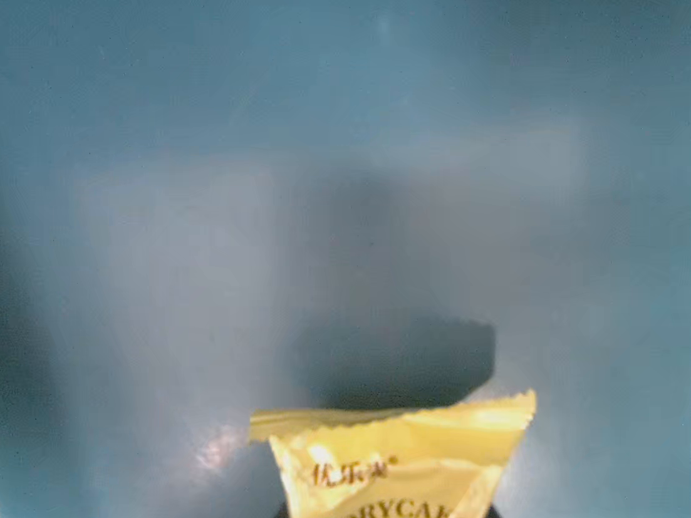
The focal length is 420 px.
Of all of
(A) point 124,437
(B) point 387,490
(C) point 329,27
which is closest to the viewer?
(B) point 387,490

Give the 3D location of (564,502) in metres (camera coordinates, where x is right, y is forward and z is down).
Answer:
(0.061, 0.116, 0.063)

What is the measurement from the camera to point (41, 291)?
11.4 cm

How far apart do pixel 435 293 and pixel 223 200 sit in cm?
5.8

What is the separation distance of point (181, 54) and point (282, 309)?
64 millimetres

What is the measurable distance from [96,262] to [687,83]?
5.96 inches

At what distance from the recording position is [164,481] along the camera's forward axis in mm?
123

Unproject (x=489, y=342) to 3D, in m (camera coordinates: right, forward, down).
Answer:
(0.038, 0.110, 0.021)

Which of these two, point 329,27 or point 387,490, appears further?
point 329,27

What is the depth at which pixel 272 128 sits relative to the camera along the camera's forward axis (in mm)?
104

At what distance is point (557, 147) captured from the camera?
0.330 ft

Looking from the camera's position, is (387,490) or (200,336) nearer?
(387,490)

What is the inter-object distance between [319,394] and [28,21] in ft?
0.374

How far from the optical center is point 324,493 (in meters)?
0.072

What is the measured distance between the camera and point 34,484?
0.127m

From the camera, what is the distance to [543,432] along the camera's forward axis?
113 millimetres

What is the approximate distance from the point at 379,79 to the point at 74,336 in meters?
0.103

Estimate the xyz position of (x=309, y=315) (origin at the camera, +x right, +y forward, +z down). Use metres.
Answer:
(-0.009, 0.110, 0.014)

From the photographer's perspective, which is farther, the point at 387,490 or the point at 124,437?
the point at 124,437

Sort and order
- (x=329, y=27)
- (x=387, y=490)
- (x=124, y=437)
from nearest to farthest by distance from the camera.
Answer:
(x=387, y=490) < (x=329, y=27) < (x=124, y=437)

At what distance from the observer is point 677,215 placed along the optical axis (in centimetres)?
10.1

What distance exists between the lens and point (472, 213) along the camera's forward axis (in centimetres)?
10.4

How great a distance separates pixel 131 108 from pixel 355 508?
98 mm
